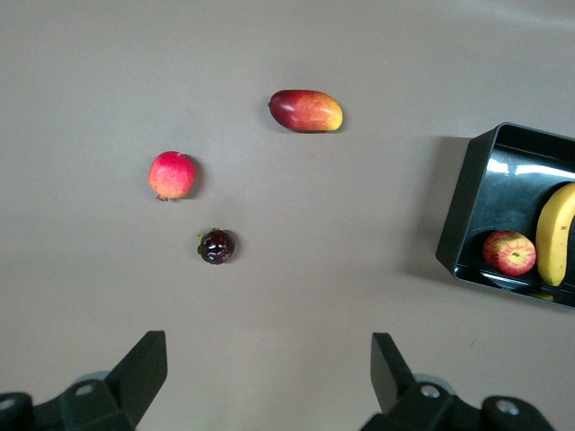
[request] Which way must you shift to be aligned with the small dark fruit: left or right?
[reply] left
[request] Forward distance along the gripper's axis, fingertips to the small dark fruit? Roughly is fine.
[reply] 17 inches
